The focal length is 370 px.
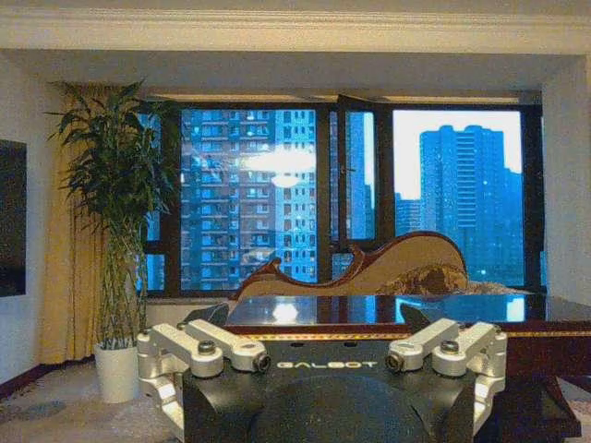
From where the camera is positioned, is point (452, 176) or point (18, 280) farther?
point (452, 176)

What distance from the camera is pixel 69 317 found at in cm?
240.5

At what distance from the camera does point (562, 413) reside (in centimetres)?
171.4

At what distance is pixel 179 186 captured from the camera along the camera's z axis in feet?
9.538

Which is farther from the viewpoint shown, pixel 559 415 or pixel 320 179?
pixel 320 179

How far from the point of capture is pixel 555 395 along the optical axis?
165.9 centimetres

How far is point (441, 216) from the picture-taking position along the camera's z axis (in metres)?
3.144

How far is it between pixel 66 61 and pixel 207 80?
812 mm

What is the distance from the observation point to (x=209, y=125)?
294.4cm

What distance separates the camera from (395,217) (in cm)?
309.2

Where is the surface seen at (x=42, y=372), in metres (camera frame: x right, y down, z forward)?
(-1.660, 0.958, 2.375)

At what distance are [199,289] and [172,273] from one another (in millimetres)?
251

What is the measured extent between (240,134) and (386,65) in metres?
1.249

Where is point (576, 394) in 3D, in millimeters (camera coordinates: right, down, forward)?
(1751, 1060, 2291)

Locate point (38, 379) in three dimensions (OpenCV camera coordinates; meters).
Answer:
(-1.642, 0.978, 2.309)

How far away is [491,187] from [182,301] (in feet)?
9.122

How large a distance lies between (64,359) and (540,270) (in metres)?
3.816

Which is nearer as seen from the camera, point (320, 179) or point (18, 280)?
point (18, 280)

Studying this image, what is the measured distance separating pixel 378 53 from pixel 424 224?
153.6 cm

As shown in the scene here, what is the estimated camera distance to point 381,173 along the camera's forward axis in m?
3.066

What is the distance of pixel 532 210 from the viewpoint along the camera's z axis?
3229 millimetres
